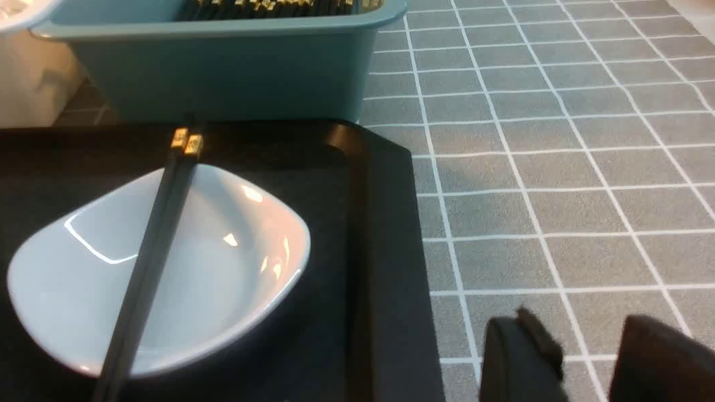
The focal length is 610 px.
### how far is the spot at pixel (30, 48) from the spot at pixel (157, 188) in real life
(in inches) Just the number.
6.0

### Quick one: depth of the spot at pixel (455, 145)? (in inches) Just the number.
17.0

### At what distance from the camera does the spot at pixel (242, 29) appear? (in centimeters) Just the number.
35.8

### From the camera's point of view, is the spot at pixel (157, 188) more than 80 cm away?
no

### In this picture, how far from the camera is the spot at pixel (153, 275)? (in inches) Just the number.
11.3

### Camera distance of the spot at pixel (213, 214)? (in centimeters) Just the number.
31.9

